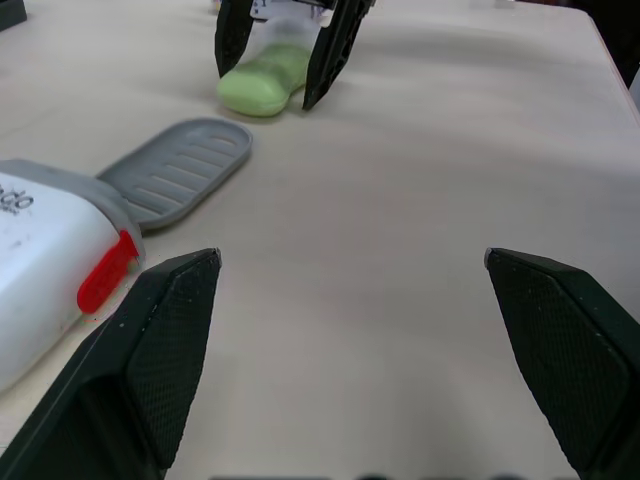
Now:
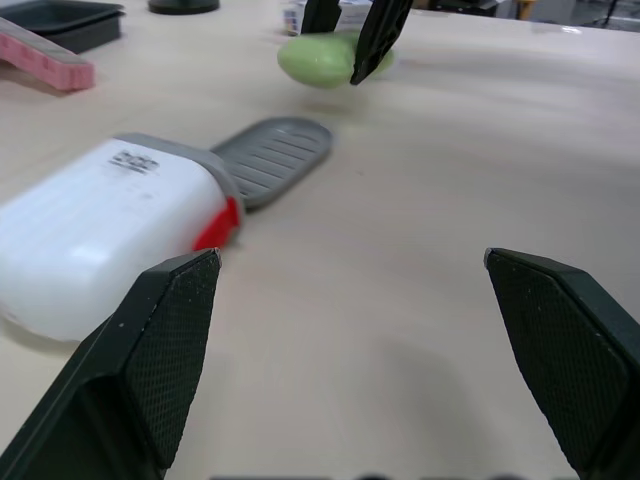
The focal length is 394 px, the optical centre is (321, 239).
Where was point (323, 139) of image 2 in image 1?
[242, 142]
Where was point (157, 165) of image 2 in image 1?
[32, 202]
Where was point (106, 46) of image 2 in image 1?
[9, 31]
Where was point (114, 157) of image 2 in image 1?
out of view
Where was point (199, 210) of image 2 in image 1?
[85, 250]
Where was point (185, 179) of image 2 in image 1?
[66, 217]
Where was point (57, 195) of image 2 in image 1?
out of view
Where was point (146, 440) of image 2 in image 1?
on the gripper
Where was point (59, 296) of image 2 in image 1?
out of view
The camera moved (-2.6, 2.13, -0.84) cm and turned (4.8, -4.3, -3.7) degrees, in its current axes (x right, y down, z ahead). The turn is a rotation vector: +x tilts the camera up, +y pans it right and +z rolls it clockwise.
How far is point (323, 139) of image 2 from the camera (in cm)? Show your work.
In image 1: (242, 142)
Lens distortion: small
With the camera's turn undone = (242, 142) rotated by (-4.8, 4.3, 3.7) degrees = (279, 173)
Disparity in x = 279 − 323 = -44 px
Pixels from centre = 279 − 321 = -42 px
Depth = (focal length × move right − pixels from centre × move ahead) / disparity = (394 × (-2.6) − (-42) × (-0.84)) / (-44) = (-1024.4 − 35.28) / (-44) = -1059.68 / (-44) = 24.1 cm
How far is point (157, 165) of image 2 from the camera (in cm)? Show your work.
In image 1: (32, 202)
Lens distortion: small
With the camera's turn undone = (32, 202) rotated by (-4.8, 4.3, 3.7) degrees = (78, 220)
Disparity in x = 78 − 157 = -79 px
Pixels from centre = 78 − 321 = -243 px
Depth = (focal length × move right − pixels from centre × move ahead) / disparity = (394 × (-2.6) − (-243) × (-0.84)) / (-79) = (-1024.4 − 204.12) / (-79) = -1228.52 / (-79) = 15.6 cm
